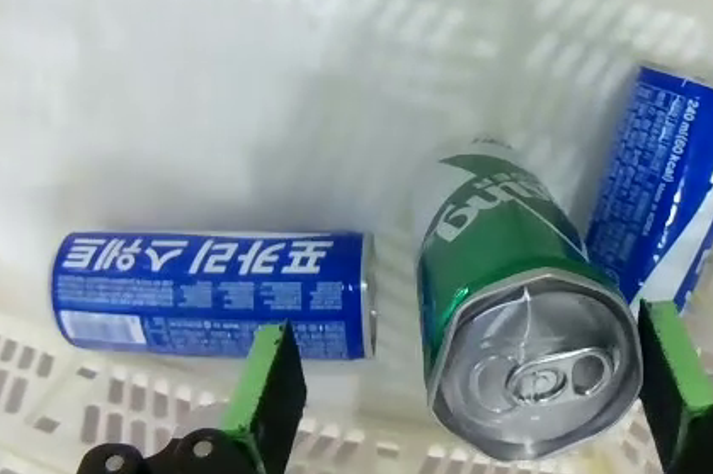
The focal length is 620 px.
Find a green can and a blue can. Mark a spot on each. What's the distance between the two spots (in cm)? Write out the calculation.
Green can: pixel (514, 298), depth ≈ 12.8 cm
Blue can: pixel (211, 294), depth ≈ 21.6 cm
Gap across the image ≈ 10.2 cm
Depth gap = 21.6 - 12.8 = 8.8 cm
Total distance = √(gap across the image² + depth gap²) = √(10.2² + 8.8²) = 13.5 cm
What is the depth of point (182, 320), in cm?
21.6
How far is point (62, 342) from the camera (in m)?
0.264
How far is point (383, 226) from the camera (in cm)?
26.2
